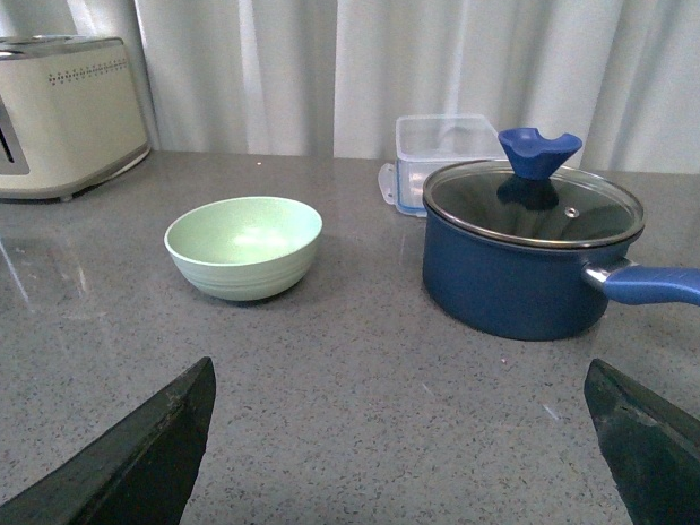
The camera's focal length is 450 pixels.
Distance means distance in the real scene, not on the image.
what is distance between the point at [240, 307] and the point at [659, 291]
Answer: approximately 30.4 centimetres
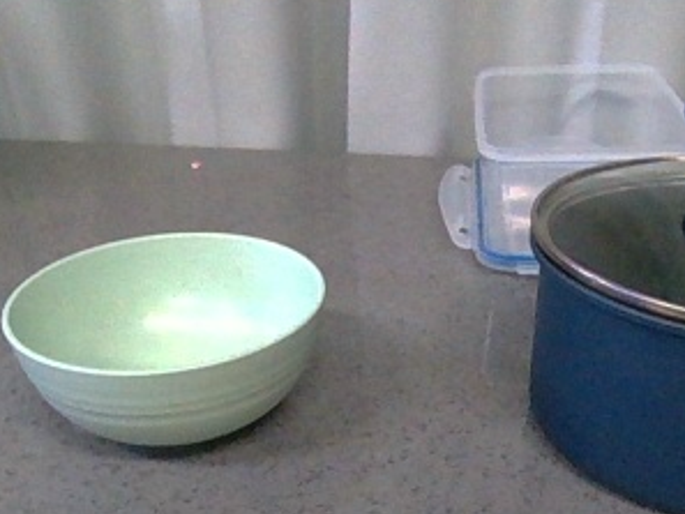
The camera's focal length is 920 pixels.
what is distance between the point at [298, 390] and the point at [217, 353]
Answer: approximately 4.5 centimetres
